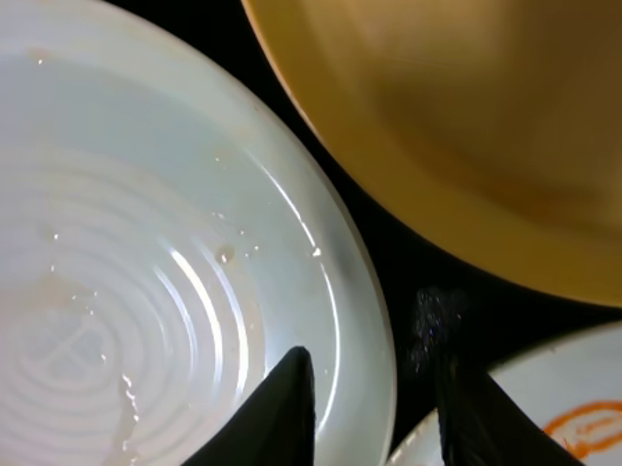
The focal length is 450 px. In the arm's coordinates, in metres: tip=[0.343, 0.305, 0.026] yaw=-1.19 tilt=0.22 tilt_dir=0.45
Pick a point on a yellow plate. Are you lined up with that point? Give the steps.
Yellow plate: at (549, 119)
Going straight down, the gripper lands at: (363, 325)
Offset right in the picture ~ 0.044 m
Offset up in the picture ~ 0.053 m
Picture right, in the arm's axes = (cos(yaw), sin(yaw)) = (cos(-1.19), sin(-1.19)) = (0.372, -0.928)
Picture up, in the arm's axes = (-sin(yaw), cos(yaw)) = (0.928, 0.372)
Move = offset right * picture right + offset up * picture up = 0.044 * (0.372, -0.928) + 0.053 * (0.928, 0.372) = (0.066, -0.021) m
Goal = tip + move = (0.343, 0.305) + (0.066, -0.021) = (0.409, 0.284) m
Length of the move = sqrt(0.066**2 + (-0.021)**2) = 0.069 m
Lined up (within 0.02 m)? 0.069 >= 0.02, so no
